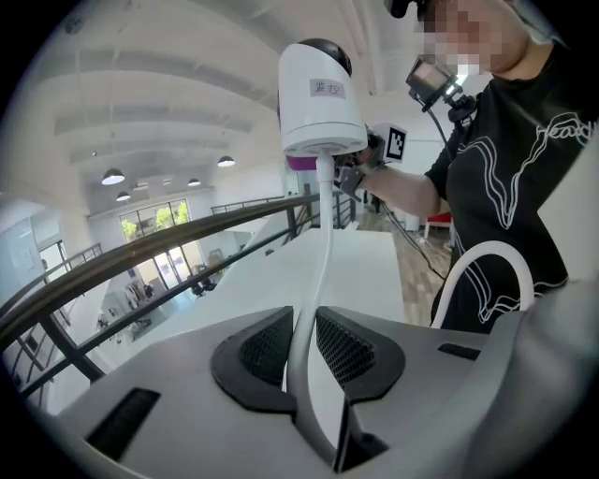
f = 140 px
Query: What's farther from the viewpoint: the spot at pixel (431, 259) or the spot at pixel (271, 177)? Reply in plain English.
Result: My answer is the spot at pixel (271, 177).
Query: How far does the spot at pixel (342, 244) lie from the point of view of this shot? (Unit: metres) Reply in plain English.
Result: It's 0.82m away.
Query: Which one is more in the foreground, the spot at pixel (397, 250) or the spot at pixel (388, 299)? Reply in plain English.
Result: Going with the spot at pixel (388, 299).
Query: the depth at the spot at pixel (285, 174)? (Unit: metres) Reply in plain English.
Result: Roughly 4.97m.
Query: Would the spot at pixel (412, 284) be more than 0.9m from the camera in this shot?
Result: yes
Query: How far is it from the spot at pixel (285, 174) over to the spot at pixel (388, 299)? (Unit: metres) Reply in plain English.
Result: Best guess: 5.34m.
